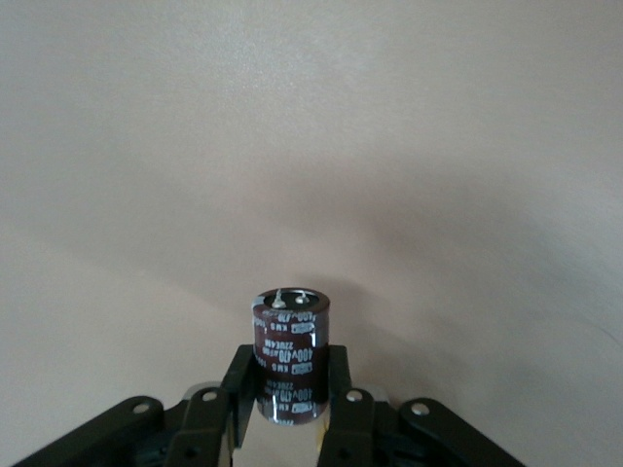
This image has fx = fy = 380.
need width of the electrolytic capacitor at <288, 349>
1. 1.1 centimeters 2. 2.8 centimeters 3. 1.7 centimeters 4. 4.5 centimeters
2.
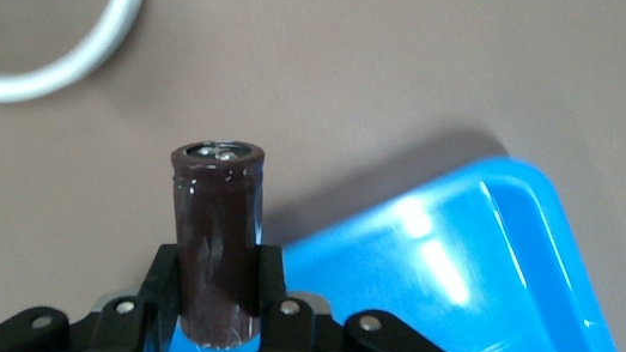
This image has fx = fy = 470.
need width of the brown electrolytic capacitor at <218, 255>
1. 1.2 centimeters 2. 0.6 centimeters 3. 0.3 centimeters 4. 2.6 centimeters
4.
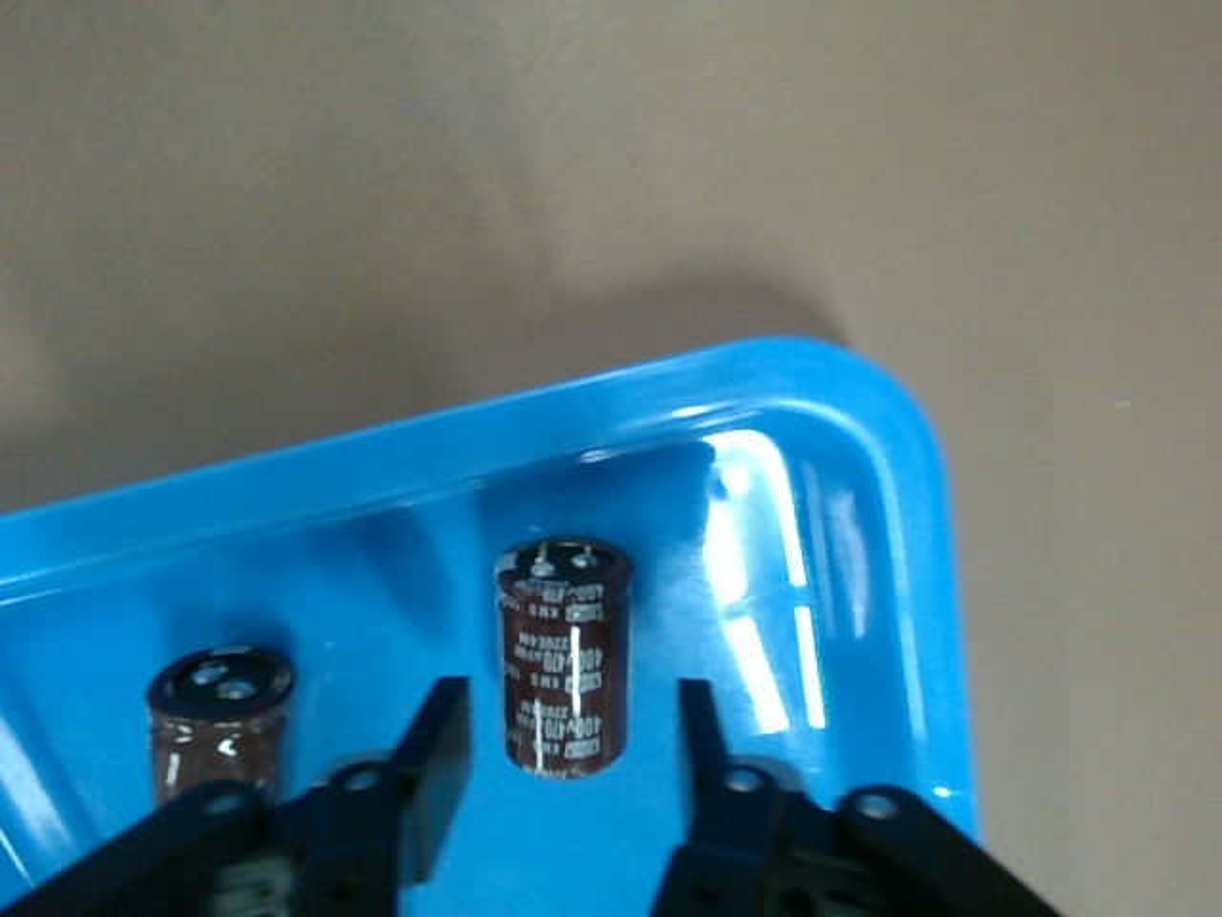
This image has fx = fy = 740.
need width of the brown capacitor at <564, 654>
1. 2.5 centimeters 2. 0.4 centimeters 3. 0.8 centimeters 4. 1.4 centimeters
1.
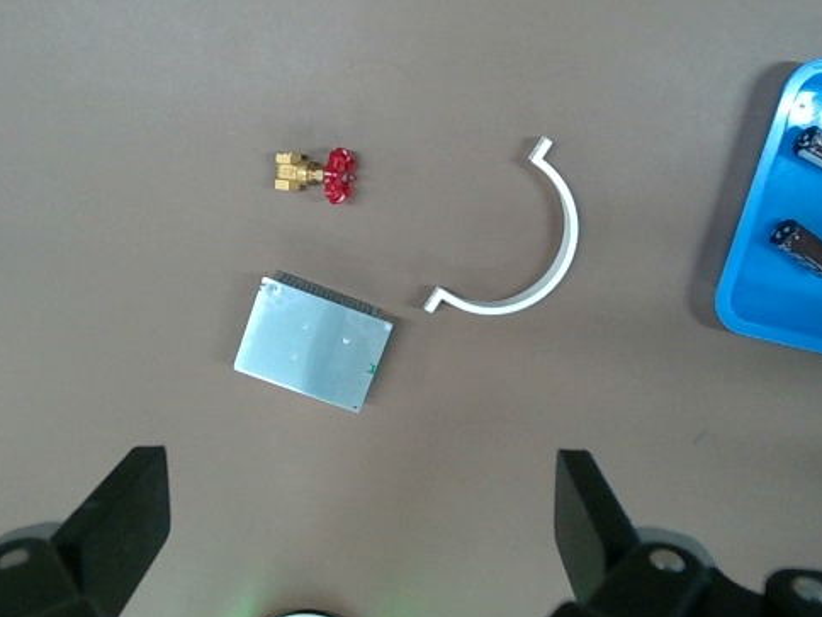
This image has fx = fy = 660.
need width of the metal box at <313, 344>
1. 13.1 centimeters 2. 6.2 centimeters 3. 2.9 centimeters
1.
